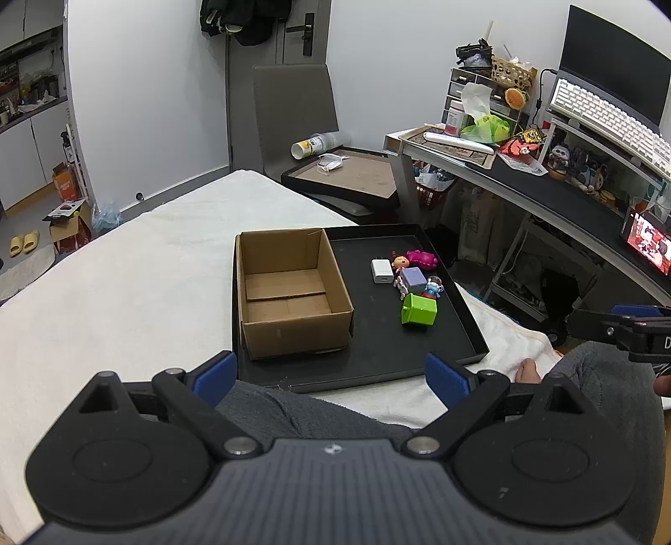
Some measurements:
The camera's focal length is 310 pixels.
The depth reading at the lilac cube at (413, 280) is 55.9 centimeters.
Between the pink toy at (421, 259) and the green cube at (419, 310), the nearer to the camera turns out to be the green cube.
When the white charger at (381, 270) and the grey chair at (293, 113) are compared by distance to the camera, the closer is the white charger.
